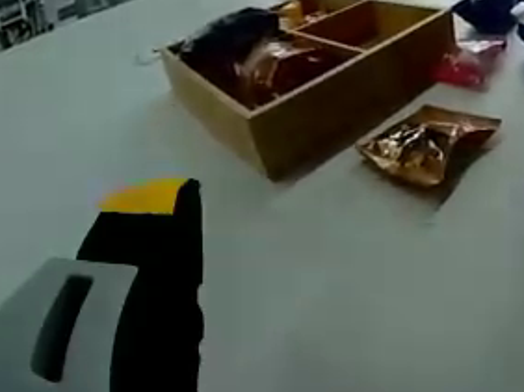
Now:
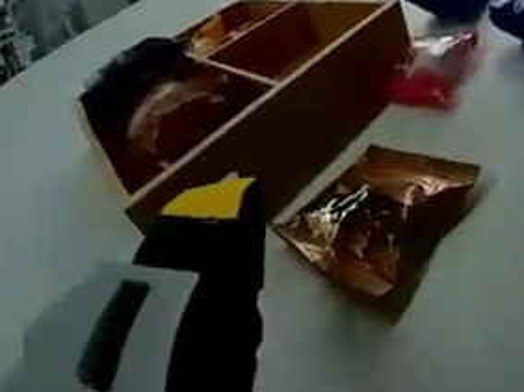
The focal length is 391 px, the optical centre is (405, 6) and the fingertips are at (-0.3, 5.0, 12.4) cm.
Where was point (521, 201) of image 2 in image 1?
out of view
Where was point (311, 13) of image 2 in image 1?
[376, 10]
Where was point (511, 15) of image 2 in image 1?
out of view
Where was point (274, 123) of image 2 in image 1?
[353, 82]
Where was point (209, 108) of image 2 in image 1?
[307, 63]
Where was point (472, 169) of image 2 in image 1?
[496, 122]
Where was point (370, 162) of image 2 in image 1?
[425, 113]
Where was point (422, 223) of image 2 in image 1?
[462, 150]
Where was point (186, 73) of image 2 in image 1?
[286, 37]
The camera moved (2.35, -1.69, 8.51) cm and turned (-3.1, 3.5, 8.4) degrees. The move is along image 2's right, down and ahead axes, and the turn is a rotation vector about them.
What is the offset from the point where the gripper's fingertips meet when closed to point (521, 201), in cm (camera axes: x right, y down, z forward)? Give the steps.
Same point in image 1: out of view, so can't triangulate
Depth by eye ≈ 14.0 cm
Right of the camera ≈ 4.7 cm
Down from the camera ≈ 8.0 cm
Offset = (right, down, depth) − fingertips = (4.7, 8.0, 14.0) − (-0.3, 5.0, 12.4) = (5.0, 3.0, 1.6) cm
Between the fingers? no
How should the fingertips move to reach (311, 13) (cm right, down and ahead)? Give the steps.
Same point in image 1: (376, 10)
Lens distortion: too large to triangulate
Depth by eye ≈ 30.9 cm
Right of the camera ≈ -7.6 cm
Down from the camera ≈ 0.6 cm
Offset = (right, down, depth) − fingertips = (-7.6, 0.6, 30.9) − (-0.3, 5.0, 12.4) = (-7.3, -4.4, 18.5) cm
Between the fingers? no
